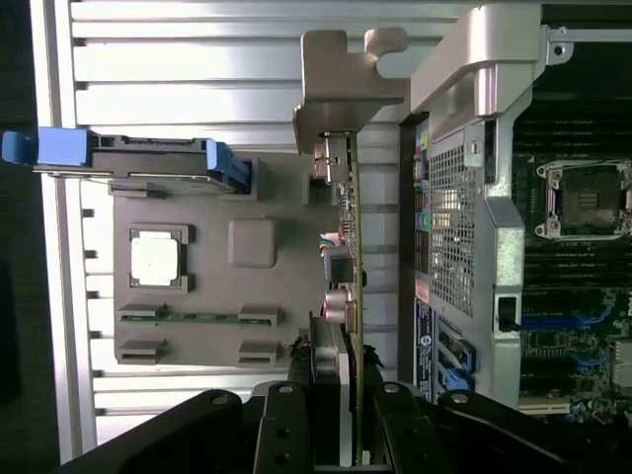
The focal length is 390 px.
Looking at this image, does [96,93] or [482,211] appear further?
[96,93]

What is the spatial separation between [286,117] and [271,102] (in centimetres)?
2.0

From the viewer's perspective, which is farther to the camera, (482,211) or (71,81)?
(71,81)

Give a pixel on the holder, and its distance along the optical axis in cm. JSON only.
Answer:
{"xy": [207, 286], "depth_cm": 37.3}

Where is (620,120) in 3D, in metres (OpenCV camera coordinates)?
(0.284, -0.112, 0.357)

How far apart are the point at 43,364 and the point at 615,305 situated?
164.4cm

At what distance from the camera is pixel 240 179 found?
0.971ft

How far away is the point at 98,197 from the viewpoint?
37.3cm

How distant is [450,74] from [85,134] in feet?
0.703

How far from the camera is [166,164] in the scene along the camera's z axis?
0.219 m

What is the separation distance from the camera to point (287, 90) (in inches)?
14.53

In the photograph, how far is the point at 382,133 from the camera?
0.374 meters

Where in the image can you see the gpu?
(349,237)

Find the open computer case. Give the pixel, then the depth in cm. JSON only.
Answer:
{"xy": [473, 226], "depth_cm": 24.2}

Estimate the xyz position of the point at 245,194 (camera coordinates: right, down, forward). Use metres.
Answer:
(-0.060, -0.041, 0.336)

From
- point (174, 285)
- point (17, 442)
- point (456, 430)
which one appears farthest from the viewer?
point (17, 442)

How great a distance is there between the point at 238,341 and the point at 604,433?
0.366 m

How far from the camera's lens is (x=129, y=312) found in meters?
0.349

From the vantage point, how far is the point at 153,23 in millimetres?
364

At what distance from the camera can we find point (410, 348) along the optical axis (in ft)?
1.229
